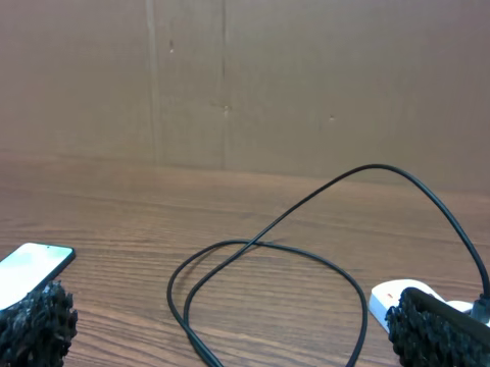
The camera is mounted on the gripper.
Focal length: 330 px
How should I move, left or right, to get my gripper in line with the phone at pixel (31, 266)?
left
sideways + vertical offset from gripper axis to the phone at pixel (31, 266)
left 24.1 centimeters, down 17.6 centimeters
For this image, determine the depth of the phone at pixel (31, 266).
38.0 centimeters
